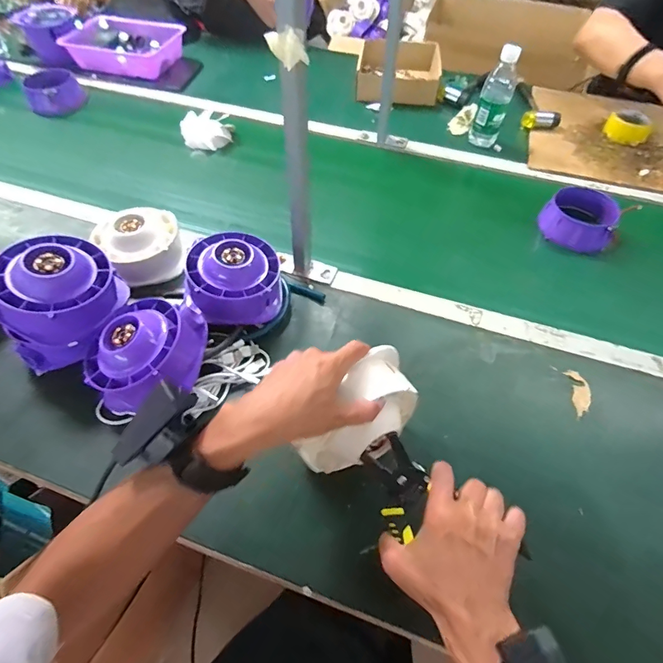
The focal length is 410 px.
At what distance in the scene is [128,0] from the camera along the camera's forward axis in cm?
119.2

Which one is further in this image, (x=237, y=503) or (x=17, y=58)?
(x=17, y=58)

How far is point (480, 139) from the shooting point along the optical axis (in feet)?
3.006

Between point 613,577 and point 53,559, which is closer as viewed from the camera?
point 53,559

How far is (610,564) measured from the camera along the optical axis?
1.444 ft

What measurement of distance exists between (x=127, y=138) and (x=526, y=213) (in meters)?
0.987

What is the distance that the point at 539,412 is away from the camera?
535 millimetres

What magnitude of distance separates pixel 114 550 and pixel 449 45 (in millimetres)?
2030

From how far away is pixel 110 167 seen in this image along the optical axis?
3.416 ft

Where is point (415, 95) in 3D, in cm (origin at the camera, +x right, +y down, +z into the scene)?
(20.1, -56.5, 99.0)

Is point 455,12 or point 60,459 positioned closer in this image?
point 60,459

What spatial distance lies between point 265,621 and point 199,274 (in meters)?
0.459

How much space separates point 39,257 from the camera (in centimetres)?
50.0

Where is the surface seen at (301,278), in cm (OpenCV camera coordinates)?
(-4.9, -8.4, 66.2)

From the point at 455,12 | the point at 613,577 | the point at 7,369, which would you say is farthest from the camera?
the point at 455,12

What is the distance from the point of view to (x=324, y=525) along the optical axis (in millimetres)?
455

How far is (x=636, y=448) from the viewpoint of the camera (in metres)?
0.509

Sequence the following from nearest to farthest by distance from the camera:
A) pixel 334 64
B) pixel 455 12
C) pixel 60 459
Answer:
pixel 60 459, pixel 334 64, pixel 455 12

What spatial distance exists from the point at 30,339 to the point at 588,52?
3.849 ft

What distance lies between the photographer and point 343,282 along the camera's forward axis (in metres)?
0.662

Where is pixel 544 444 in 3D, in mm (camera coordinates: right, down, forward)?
(263, 139, 511)

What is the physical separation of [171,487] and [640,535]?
49.3 cm

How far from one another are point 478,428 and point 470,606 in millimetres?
238
